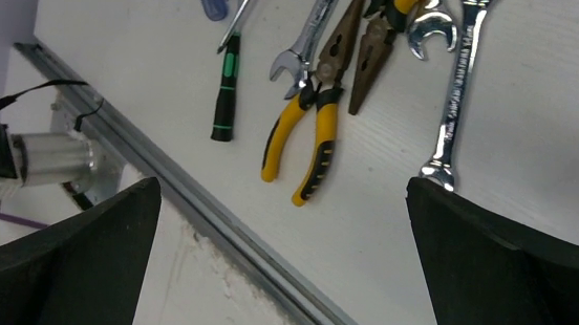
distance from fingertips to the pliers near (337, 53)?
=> roughly 16.8 centimeters
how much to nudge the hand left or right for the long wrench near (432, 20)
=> right: 9.4 centimeters
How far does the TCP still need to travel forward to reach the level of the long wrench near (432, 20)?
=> roughly 13.6 centimeters
